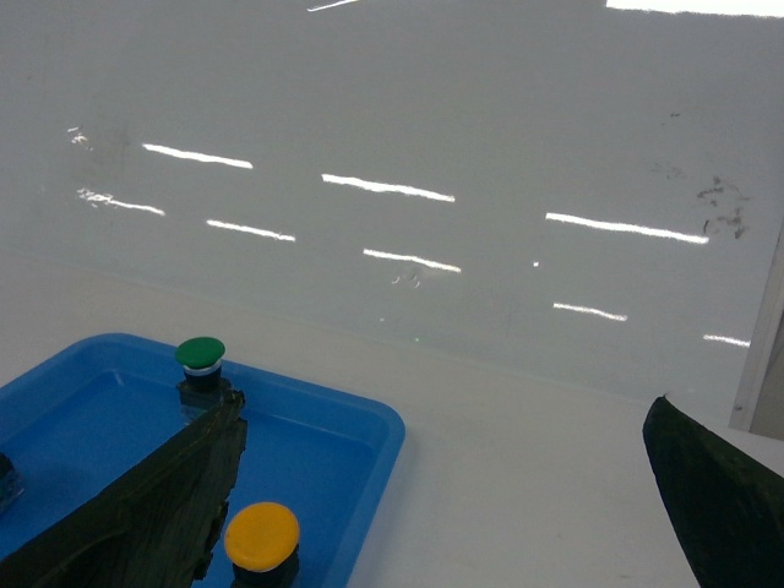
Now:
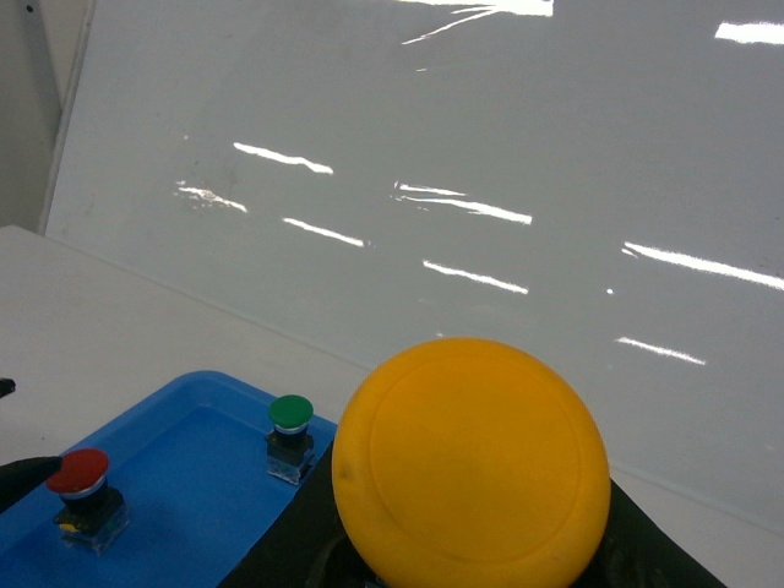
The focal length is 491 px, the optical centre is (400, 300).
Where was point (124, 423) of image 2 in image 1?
[11, 391]
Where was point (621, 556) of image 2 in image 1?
on the gripper
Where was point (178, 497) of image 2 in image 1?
[82, 461]
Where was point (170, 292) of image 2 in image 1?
[67, 268]
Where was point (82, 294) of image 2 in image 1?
out of view
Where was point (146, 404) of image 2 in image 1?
[38, 371]
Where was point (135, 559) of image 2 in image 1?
[32, 526]
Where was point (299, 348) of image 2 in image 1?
[216, 309]
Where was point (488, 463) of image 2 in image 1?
moved
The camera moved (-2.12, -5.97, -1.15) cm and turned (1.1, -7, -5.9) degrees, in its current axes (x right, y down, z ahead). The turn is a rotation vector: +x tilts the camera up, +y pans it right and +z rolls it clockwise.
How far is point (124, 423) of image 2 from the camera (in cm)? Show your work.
Same point in image 1: (11, 391)
Lens distortion: small
Without the rotation = (11, 391) rotated by (-1.1, 7, 5.9) degrees = (93, 358)
Disparity in y = 358 - 423 = -65 px
Pixels from centre = 358 - 300 = 58 px
Depth = (focal length * move down - pixels from centre * move ahead) / disparity = (491 * (-5.97) - 58 * (-1.15)) / (-65) = (-2931.27 - (-66.7)) / (-65) = -2864.57 / (-65) = 44.1 cm
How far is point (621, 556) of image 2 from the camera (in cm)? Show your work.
Same point in image 1: it moves with the camera, so can't triangulate
Depth by eye ≈ 6.2 cm
